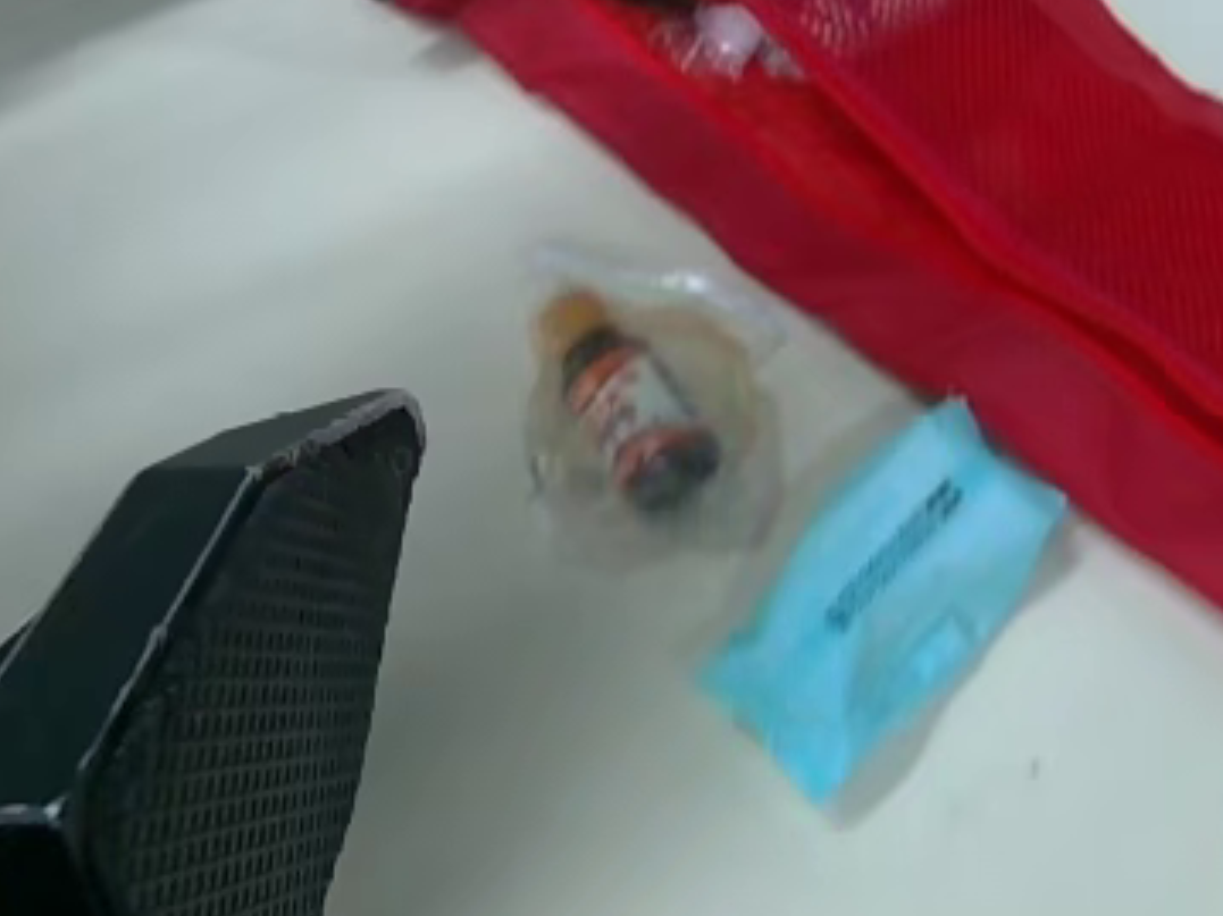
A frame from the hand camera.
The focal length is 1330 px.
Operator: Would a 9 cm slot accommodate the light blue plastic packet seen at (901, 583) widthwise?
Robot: yes
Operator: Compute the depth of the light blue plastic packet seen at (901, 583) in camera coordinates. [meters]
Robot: About 0.303 m.
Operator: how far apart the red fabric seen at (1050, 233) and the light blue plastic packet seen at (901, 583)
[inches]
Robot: Close to 5.4 in.
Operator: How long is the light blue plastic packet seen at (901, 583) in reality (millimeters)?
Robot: About 89 mm, I think.
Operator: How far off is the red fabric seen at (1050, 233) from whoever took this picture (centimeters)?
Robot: It's about 39.1 cm away.
